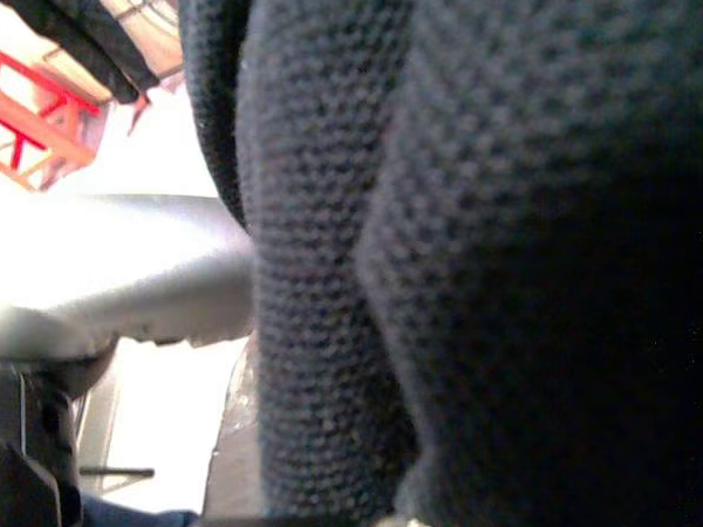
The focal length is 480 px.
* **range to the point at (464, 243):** 0.062 m
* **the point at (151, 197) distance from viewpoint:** 0.225 m
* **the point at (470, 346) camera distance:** 0.068 m
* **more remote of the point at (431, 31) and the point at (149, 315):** the point at (149, 315)
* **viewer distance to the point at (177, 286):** 0.215 m
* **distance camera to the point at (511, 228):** 0.062 m
